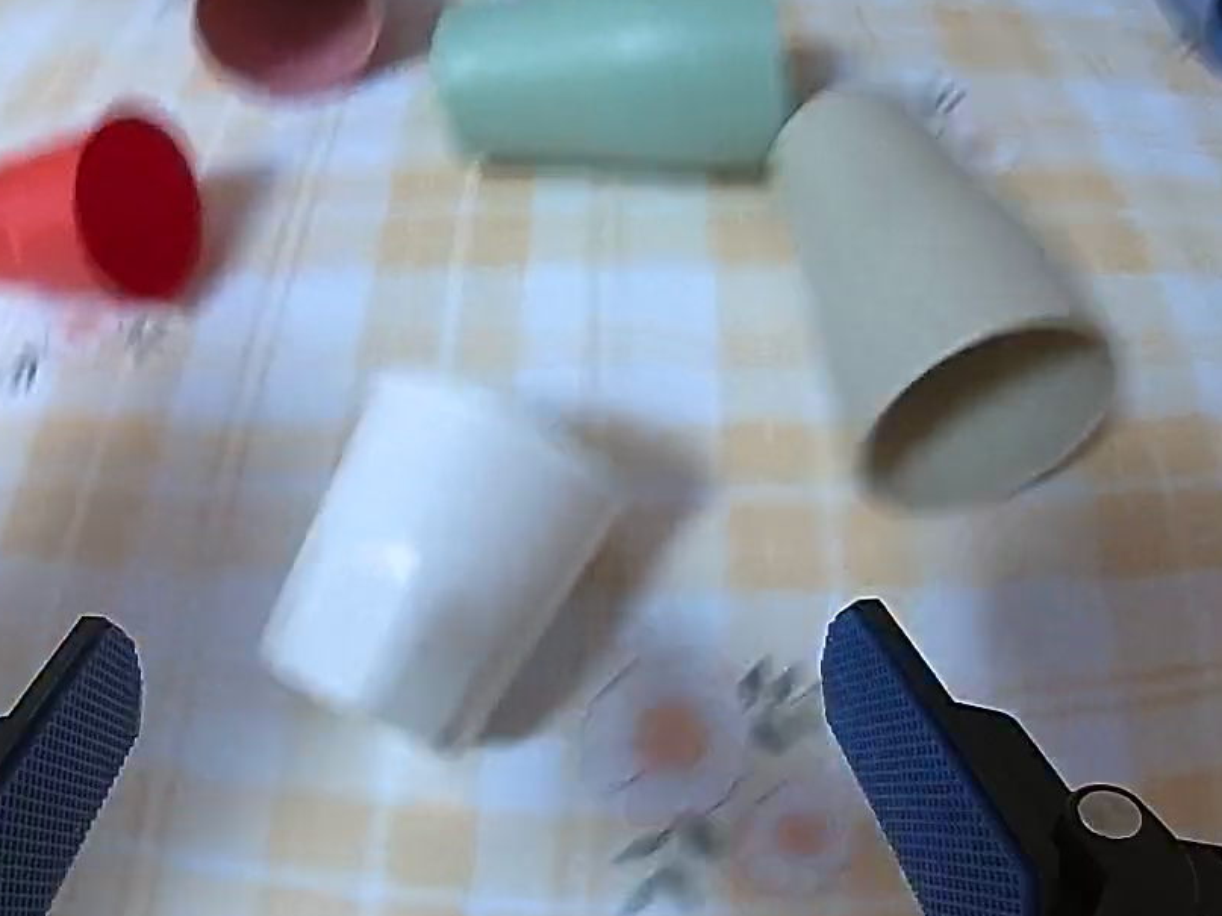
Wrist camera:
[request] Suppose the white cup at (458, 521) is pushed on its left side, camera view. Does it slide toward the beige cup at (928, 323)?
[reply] yes
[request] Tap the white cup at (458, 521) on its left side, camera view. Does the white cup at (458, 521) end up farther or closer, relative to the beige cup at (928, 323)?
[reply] closer
